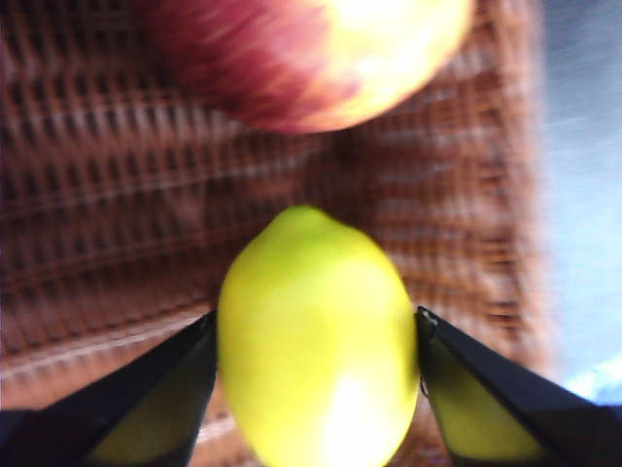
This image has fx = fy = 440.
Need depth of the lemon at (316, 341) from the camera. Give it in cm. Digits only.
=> 10.2
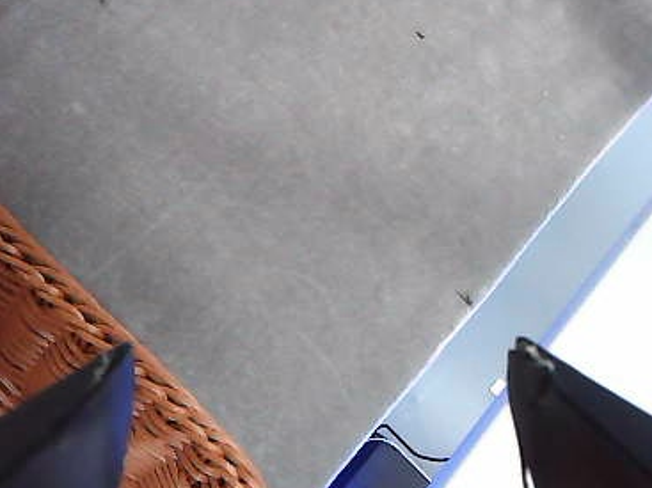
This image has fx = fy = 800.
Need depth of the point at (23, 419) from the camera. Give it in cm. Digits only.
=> 10.3
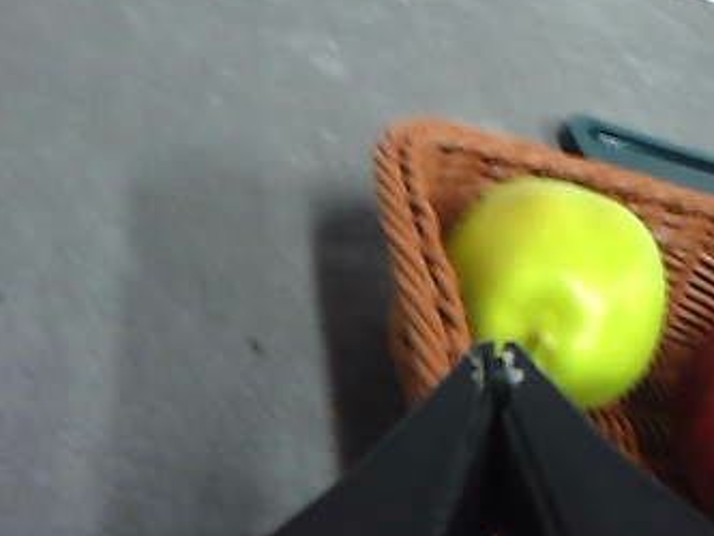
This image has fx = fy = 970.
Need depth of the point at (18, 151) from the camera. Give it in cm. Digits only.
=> 33.7
